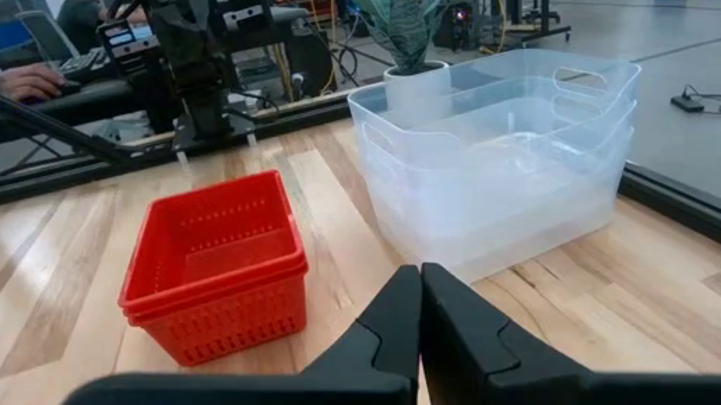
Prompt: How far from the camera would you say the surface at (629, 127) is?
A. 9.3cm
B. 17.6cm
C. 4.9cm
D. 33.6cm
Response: D

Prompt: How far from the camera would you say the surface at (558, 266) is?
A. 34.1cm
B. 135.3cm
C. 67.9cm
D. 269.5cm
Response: A

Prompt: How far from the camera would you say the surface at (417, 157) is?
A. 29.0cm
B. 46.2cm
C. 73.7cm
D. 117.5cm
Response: A

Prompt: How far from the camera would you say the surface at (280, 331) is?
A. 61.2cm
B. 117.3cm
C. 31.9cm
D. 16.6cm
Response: C

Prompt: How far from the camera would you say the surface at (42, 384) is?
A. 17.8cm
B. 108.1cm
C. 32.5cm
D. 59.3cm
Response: C

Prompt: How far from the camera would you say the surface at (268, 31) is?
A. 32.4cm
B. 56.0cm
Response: B

